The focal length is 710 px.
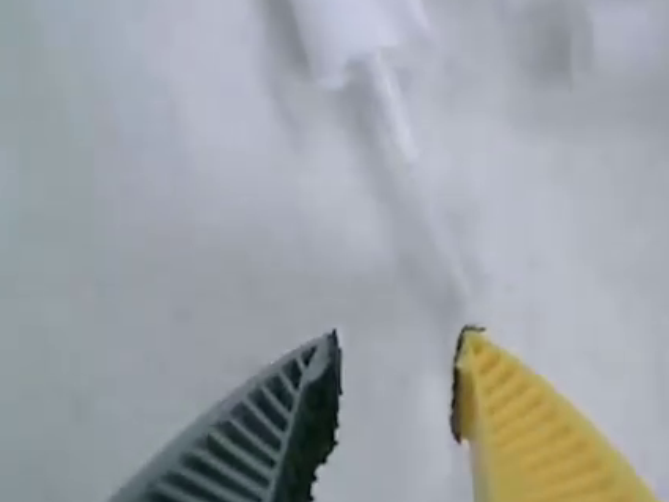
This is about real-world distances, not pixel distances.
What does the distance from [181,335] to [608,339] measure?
0.098 m

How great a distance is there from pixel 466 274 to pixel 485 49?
0.048 m

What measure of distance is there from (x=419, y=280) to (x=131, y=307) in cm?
7.0

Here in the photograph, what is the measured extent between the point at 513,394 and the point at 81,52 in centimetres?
12.5

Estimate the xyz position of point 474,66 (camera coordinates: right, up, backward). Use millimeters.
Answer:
(30, 39, -149)

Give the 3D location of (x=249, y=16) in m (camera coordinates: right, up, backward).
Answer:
(-0.019, 0.052, -0.160)

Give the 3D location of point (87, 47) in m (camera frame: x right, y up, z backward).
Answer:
(-0.057, 0.047, -0.170)

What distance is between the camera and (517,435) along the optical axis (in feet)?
0.341

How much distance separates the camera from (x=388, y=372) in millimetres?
162

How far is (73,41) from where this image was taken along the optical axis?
0.171m

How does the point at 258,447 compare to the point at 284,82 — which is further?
the point at 284,82

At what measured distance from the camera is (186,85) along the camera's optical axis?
16.6 centimetres

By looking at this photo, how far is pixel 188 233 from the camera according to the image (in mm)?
170

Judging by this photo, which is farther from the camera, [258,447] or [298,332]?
[298,332]

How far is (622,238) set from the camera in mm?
146

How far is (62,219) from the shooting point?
0.177 metres

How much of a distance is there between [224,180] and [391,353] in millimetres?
55

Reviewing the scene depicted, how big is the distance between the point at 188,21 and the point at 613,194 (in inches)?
3.99

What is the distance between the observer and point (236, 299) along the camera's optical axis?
0.169 meters

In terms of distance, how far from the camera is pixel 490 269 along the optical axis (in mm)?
154

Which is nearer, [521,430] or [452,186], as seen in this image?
[521,430]
